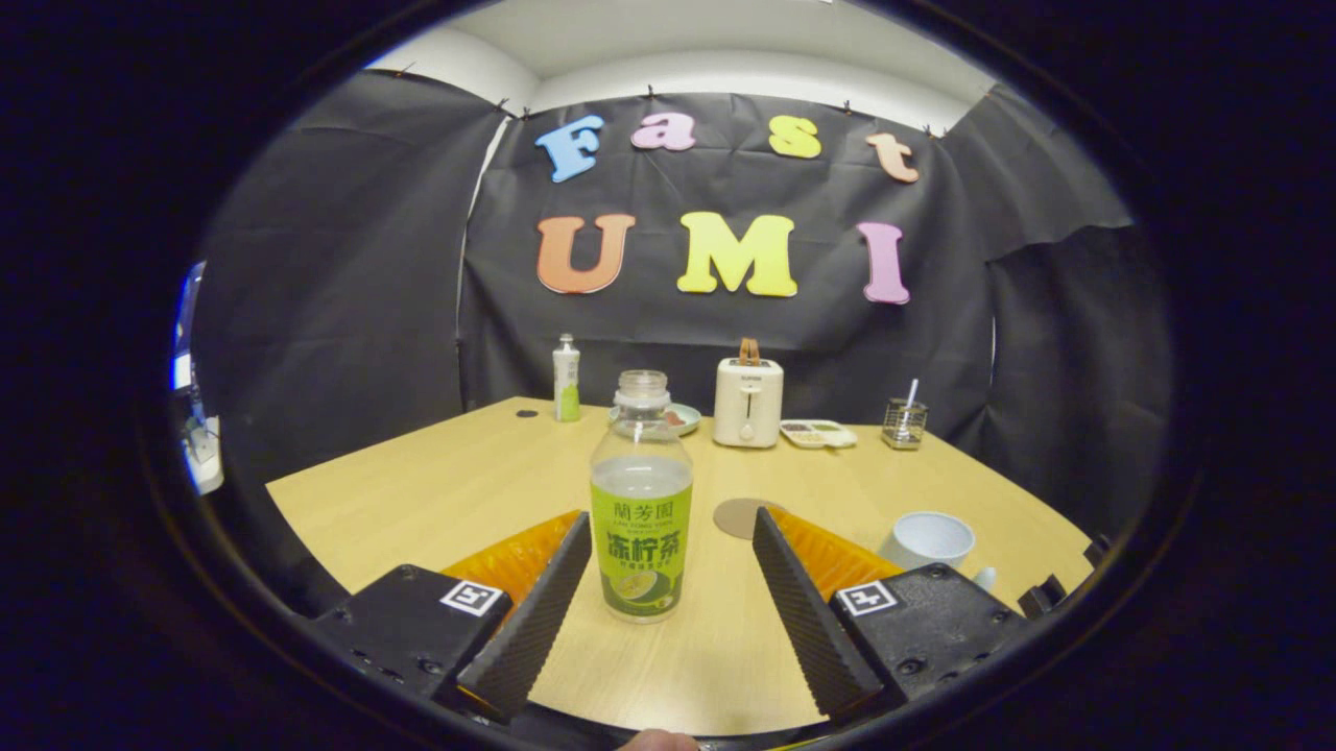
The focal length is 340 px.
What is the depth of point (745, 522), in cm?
31.9
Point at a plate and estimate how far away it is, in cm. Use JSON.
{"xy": [684, 413], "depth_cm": 73.8}
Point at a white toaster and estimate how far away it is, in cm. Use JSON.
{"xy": [748, 384], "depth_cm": 56.6}
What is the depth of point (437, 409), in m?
0.806
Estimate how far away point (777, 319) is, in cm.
85.6
